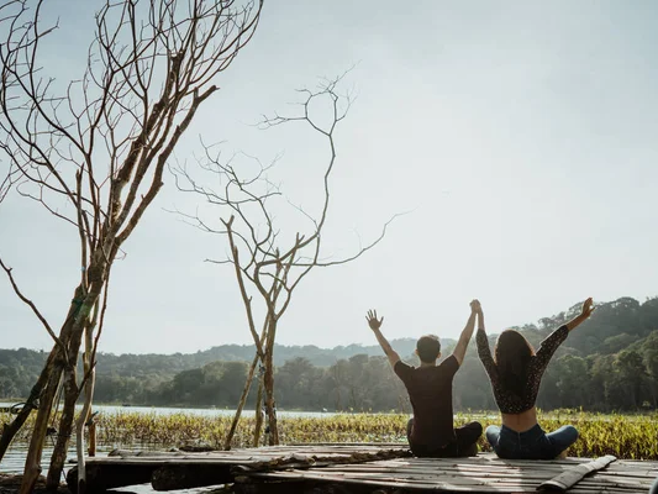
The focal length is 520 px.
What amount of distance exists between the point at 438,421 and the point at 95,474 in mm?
3851

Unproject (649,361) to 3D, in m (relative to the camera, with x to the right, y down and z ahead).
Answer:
(30.79, 10.96, 49.66)

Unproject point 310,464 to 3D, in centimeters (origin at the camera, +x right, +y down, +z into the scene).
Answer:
(-17, 197, 468)

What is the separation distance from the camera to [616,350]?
231 feet

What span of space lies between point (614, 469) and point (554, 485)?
184 centimetres

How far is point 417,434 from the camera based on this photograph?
540 centimetres

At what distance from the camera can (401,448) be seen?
6509mm

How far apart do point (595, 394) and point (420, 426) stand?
198ft

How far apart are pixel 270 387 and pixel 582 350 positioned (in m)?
81.8

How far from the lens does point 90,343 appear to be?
449 cm

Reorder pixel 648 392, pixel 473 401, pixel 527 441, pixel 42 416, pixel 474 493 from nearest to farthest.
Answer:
pixel 474 493 < pixel 42 416 < pixel 527 441 < pixel 648 392 < pixel 473 401

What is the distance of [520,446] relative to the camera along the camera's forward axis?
5.05m

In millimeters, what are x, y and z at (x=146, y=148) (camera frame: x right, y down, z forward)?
(-1646, -884, 4658)

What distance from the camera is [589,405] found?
5738cm

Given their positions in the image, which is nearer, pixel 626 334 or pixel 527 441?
pixel 527 441

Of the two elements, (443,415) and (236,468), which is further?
(443,415)

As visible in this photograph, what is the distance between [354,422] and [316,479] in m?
17.1

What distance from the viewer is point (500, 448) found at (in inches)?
204

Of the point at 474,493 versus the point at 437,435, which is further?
the point at 437,435

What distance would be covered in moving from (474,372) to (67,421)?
7460 cm

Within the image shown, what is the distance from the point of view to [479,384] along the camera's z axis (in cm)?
7284

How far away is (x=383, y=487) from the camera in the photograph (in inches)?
138

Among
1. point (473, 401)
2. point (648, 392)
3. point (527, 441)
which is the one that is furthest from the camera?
point (473, 401)
